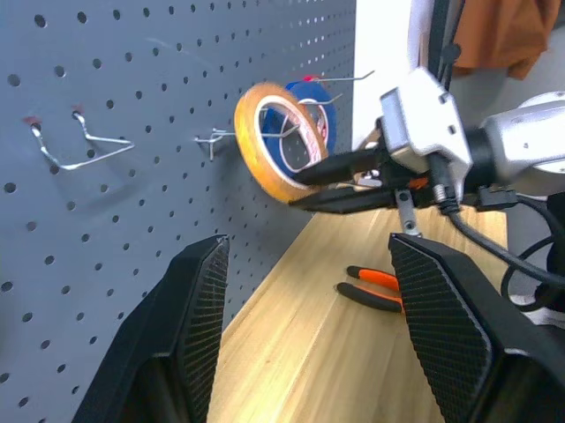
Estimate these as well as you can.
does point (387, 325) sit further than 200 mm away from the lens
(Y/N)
Y
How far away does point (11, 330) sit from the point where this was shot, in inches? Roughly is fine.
Its depth is about 7 in.
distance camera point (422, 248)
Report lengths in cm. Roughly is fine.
The camera is 9 cm from point (422, 248).
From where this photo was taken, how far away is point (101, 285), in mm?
Close to 232 mm.
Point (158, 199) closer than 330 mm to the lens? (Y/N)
Y
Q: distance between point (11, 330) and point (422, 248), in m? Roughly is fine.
roughly 0.22 m
